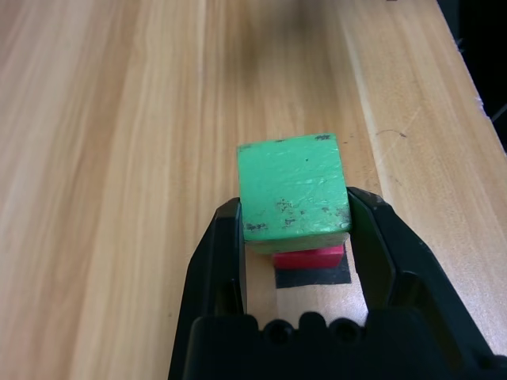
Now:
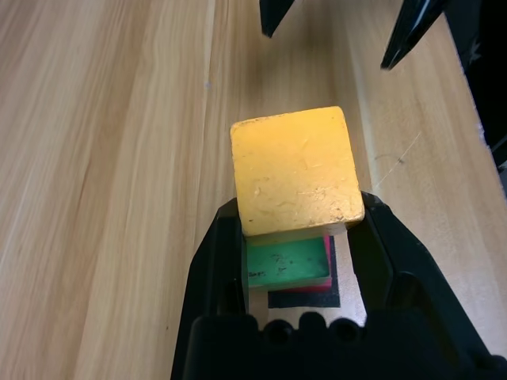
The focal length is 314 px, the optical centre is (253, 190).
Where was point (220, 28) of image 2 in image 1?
[212, 17]
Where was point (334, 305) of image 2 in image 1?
[345, 281]
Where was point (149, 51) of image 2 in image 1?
[141, 42]
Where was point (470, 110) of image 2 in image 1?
[468, 83]
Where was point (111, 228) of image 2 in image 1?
[106, 217]
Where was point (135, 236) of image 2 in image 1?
[133, 223]
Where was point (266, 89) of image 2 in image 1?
[262, 73]
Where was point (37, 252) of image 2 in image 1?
[28, 246]
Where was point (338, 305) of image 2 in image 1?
[349, 282]
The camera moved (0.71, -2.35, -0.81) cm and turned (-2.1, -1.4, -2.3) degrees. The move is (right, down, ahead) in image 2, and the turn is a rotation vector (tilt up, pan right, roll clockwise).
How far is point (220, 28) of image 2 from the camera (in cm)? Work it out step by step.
In image 1: (212, 17)
Lens distortion: small
Without the rotation = (212, 17) rotated by (2.1, 1.4, 2.3) degrees = (226, 1)
Disparity in y = 1 - 28 = -27 px
Pixels from centre = 1 - 190 = -189 px
Depth = (focal length · move down - pixels from centre · move ahead) / disparity = (314 · (-2.35) - (-189) · (-0.81)) / (-27) = (-737.9 - 153.09) / (-27) = -890.99 / (-27) = 33.0 cm
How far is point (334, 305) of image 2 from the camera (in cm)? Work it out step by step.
In image 1: (345, 281)
Lens distortion: small
Without the rotation = (345, 281) rotated by (2.1, 1.4, 2.3) degrees = (349, 273)
Disparity in y = 273 - 305 = -32 px
Pixels from centre = 273 - 190 = 83 px
Depth = (focal length · move down - pixels from centre · move ahead) / disparity = (314 · (-2.35) - 83 · (-0.81)) / (-32) = (-737.9 - (-67.23)) / (-32) = -670.67 / (-32) = 21.0 cm
